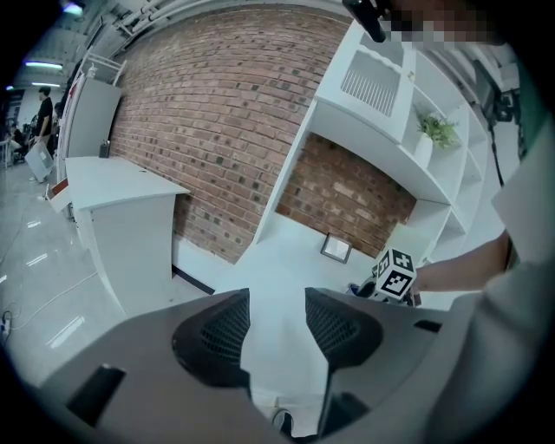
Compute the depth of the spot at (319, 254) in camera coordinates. 0.612m
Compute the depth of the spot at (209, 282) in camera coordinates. 0.920m
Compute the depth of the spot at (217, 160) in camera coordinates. 0.688m
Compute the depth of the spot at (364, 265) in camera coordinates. 0.648m
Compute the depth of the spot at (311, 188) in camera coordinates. 0.669m
